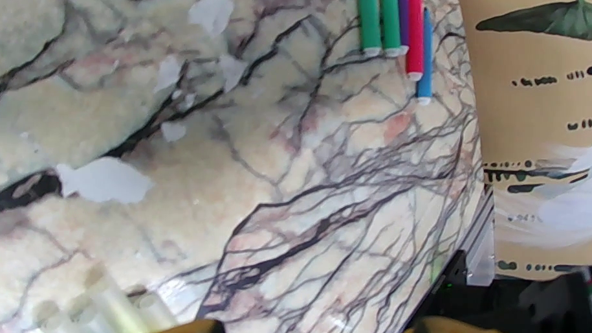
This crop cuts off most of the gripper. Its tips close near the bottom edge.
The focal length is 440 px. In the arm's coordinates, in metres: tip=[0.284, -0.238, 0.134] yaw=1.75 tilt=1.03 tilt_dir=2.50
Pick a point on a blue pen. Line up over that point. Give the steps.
Blue pen: at (424, 87)
Spot straight below the gripper: (80, 251)
Gap right in the image ≈ 0.360 m
Gap up in the image ≈ 0.141 m
Image right, in the arm's axes = (cos(yaw), sin(yaw)) = (cos(1.75), sin(1.75)) = (-0.178, 0.984)
Image up, in the arm's axes = (-sin(yaw), cos(yaw)) = (-0.984, -0.178)
Move = gap right * image right + gap up * image up = 0.360 * (-0.178, 0.984) + 0.141 * (-0.984, -0.178) = (-0.203, 0.329) m
New position = tip + move = (0.284, -0.238) + (-0.203, 0.329) = (0.081, 0.091) m
Distance to move = sqrt((-0.203)^2 + 0.329^2) = 0.387 m
Lined up to begin with (within 0.02 m)? 0.387 >= 0.02, so no
